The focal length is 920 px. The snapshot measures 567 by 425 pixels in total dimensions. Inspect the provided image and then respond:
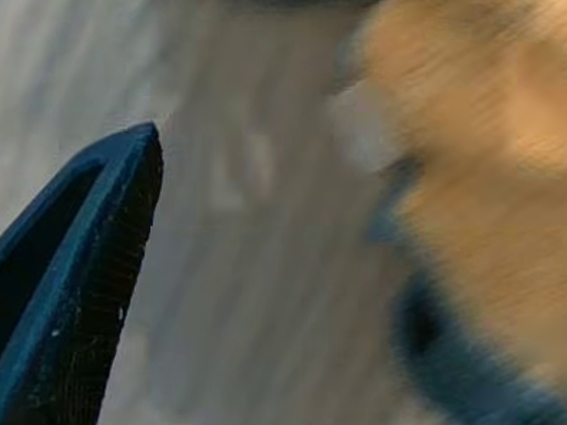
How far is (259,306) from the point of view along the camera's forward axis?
0.208 m

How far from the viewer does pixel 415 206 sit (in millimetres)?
178

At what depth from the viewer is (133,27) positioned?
19.1cm

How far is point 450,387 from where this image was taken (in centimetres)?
16.6

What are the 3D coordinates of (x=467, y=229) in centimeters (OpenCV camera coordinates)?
(3.4, 0.3, 16.5)

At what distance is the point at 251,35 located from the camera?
0.615 feet

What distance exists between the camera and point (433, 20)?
0.500ft

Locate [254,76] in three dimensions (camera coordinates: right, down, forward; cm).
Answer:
(-0.6, -2.8, 19.1)

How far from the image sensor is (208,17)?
0.616ft

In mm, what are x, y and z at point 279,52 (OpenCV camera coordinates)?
(0, -33, 188)

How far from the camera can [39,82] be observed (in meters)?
0.198

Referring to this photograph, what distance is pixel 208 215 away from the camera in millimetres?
203

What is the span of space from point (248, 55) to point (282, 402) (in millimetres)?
81

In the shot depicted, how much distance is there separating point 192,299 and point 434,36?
8.8cm
